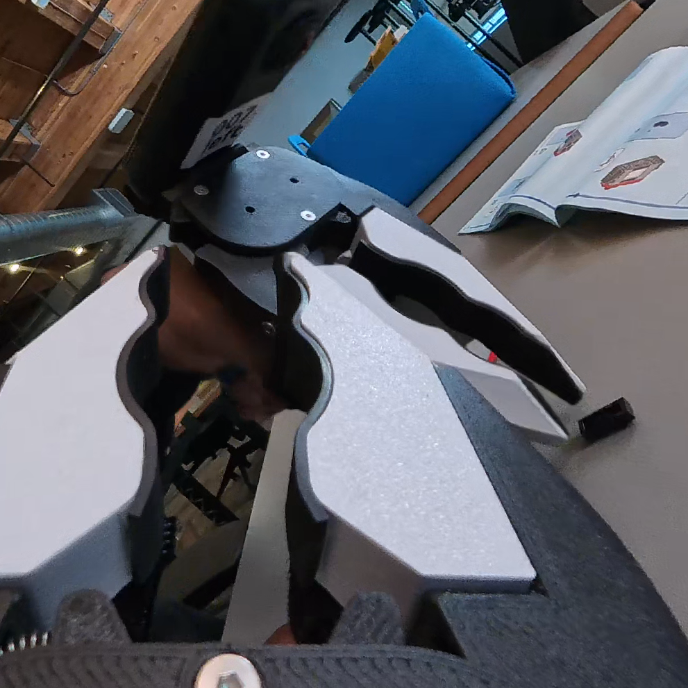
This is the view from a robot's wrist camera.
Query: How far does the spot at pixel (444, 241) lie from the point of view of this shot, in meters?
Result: approx. 0.237 meters
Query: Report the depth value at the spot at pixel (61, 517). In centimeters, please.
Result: approx. 6.5 centimeters
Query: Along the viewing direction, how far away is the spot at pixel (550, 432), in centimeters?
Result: approx. 19.8 centimeters
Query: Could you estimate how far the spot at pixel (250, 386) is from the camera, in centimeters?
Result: approx. 24.8 centimeters
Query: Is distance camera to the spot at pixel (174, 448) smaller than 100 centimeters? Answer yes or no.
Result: no
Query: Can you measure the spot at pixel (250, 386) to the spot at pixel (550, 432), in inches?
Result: approx. 4.6 inches
